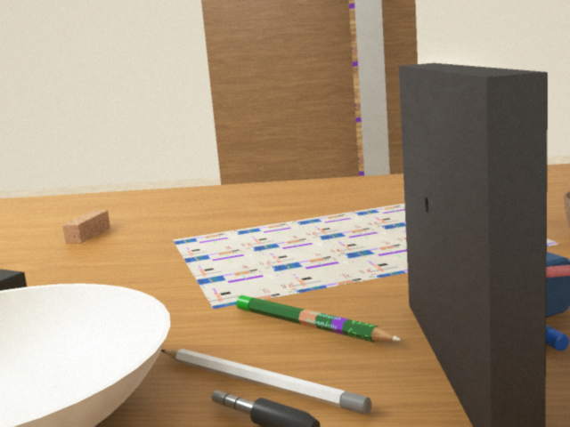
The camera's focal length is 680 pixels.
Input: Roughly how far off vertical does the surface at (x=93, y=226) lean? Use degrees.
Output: 0°
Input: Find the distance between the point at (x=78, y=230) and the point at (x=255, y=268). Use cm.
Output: 22.7 cm
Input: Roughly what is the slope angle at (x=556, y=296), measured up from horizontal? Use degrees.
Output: 90°
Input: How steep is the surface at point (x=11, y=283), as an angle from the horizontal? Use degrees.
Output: 89°
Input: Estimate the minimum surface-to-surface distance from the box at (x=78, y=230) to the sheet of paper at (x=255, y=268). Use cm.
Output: 9.8 cm
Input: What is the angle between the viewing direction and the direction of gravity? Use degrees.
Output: 76°
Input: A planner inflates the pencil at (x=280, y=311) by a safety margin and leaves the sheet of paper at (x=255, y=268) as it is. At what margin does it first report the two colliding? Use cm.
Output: 0.8 cm
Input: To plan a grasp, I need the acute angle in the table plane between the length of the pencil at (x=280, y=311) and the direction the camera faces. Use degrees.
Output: 49°
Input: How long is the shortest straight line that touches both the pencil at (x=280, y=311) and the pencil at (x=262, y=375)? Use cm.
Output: 6.6 cm
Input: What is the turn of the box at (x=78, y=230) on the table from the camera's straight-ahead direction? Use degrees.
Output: 16°
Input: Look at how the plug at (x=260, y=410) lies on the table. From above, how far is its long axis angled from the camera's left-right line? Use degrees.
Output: 38°
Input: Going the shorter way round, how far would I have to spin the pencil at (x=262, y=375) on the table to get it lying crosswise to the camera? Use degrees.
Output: 36°
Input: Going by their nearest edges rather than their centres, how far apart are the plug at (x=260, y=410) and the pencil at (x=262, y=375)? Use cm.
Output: 2.1 cm
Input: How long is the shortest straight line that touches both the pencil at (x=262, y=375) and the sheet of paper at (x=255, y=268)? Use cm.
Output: 7.7 cm
